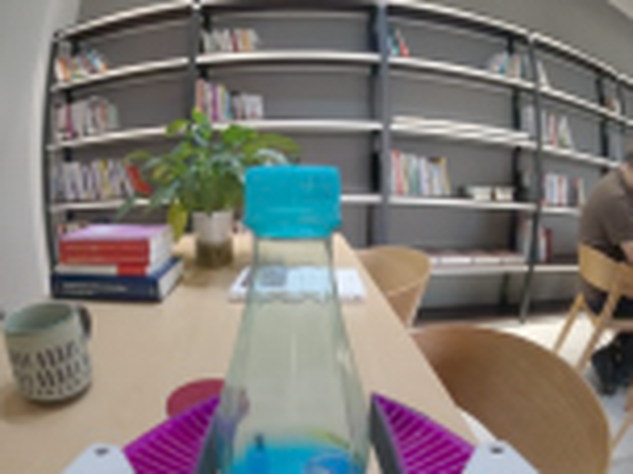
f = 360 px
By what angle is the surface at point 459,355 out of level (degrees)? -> 76
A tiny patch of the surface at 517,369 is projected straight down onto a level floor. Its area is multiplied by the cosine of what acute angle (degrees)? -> 74
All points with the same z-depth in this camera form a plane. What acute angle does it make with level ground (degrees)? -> 80
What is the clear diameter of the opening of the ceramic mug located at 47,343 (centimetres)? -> 8.8
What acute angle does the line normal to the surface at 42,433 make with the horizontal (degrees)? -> 90
